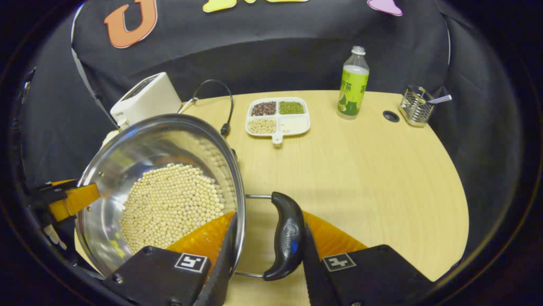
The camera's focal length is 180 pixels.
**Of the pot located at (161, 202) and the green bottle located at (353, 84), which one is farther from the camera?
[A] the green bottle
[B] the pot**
[A]

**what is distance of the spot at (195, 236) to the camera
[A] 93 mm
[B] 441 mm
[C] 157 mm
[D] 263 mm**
[A]

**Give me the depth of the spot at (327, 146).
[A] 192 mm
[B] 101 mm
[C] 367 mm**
[C]

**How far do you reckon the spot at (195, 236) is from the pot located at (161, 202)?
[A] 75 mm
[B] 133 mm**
[B]

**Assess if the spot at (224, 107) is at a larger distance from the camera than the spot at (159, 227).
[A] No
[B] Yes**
[B]

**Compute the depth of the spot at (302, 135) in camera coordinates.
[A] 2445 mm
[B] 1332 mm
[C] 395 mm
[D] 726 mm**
[C]

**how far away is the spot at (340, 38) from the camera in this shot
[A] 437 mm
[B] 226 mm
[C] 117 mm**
[A]

